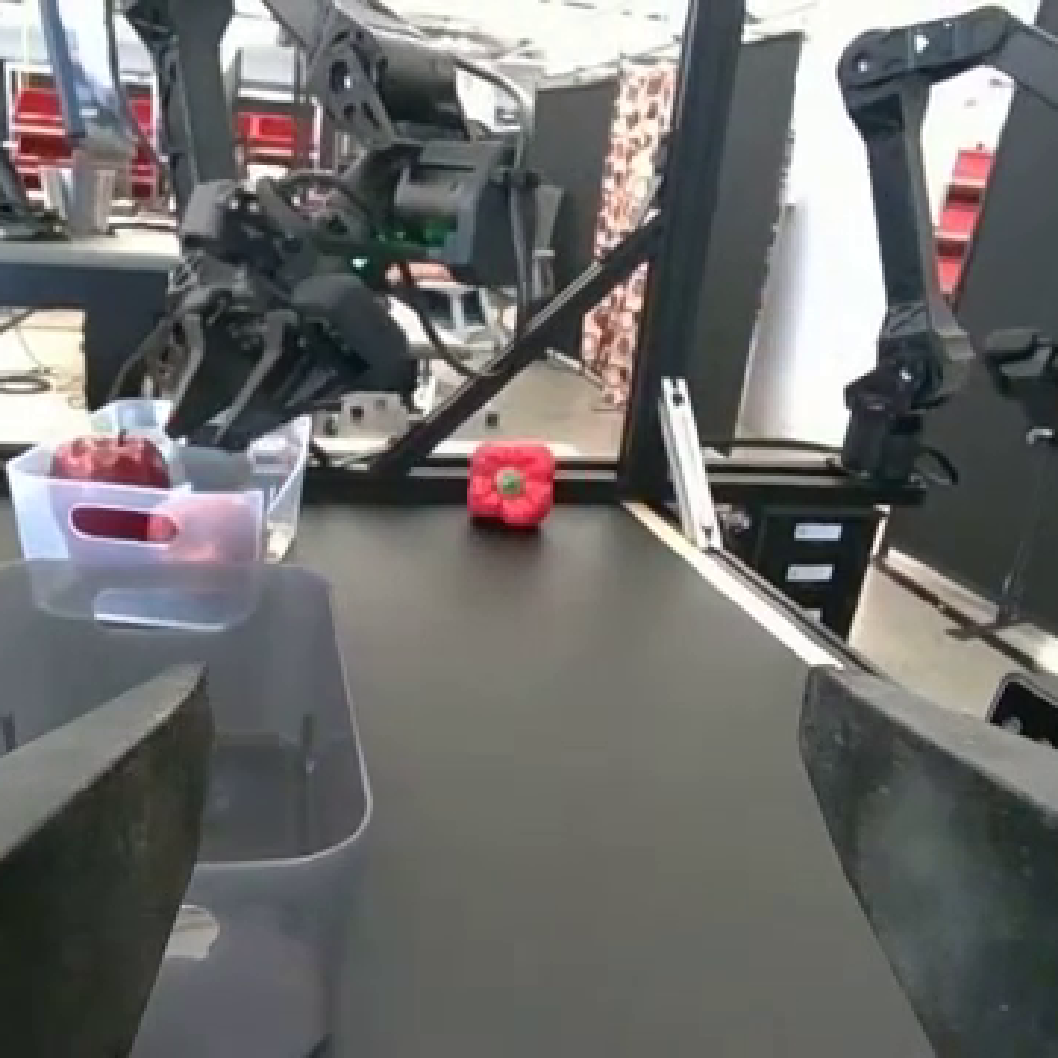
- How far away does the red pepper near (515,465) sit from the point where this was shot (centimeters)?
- The depth is 72.4cm.
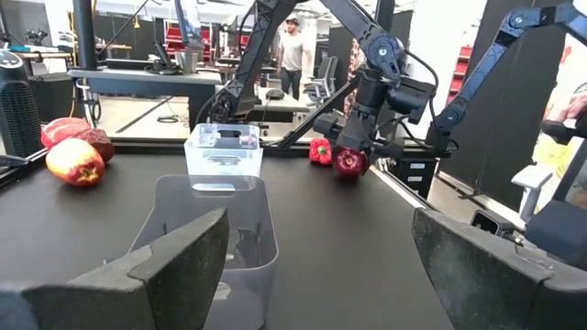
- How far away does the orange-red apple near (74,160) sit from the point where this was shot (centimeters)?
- The depth is 49.3cm.
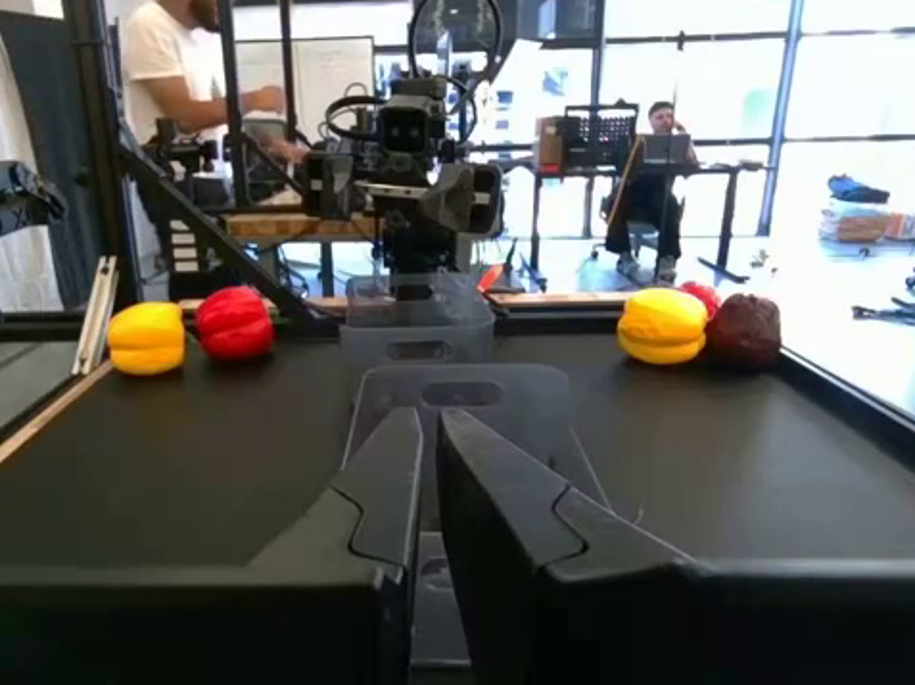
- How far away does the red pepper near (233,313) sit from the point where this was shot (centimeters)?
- The depth is 71.2cm.
